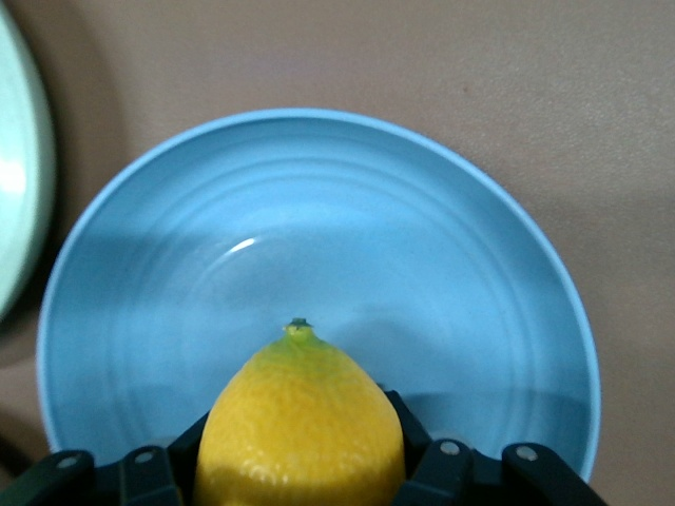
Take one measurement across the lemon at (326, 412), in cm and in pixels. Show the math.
True size ~ 5.2 cm
Edge pixels: (211, 412), (394, 412)
Size in the image = 394 - 211 = 183 px
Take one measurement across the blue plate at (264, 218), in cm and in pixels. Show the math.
True size ~ 18.9 cm
Edge pixels: (50, 280), (578, 297)
Size in the image = sqrt((578 - 50)**2 + (297 - 280)**2) = 528 px
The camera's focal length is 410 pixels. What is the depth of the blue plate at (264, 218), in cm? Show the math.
Distance = focal length * true size / size in the image = 410 * 18.9 / 528 = 14.7 cm
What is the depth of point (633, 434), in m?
0.155
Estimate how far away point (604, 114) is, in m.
0.142
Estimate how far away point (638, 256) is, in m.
0.146
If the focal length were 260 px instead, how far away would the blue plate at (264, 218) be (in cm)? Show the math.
Distance = focal length * true size / size in the image = 260 * 18.9 / 528 = 9.3 cm
